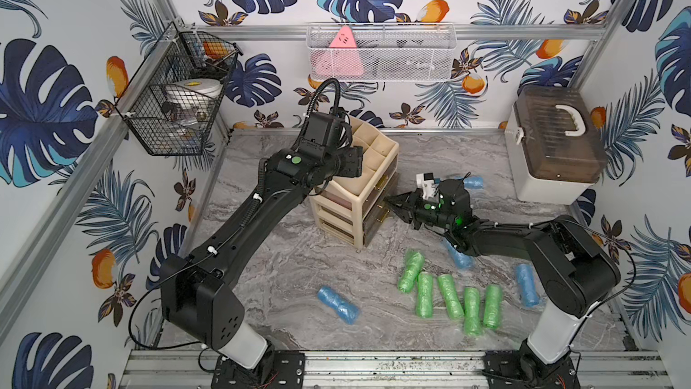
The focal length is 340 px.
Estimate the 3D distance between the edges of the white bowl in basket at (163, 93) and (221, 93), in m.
0.129
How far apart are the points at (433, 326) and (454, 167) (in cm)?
52.1
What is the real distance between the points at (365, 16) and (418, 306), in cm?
78.2
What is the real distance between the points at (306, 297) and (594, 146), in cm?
89.8
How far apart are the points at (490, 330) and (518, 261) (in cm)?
21.4
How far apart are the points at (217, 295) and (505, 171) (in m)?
0.976
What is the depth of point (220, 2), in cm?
90.4
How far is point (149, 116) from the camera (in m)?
0.790
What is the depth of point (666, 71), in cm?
77.2
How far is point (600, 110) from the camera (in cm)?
99.4
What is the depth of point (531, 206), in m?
1.045
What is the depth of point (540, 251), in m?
0.506
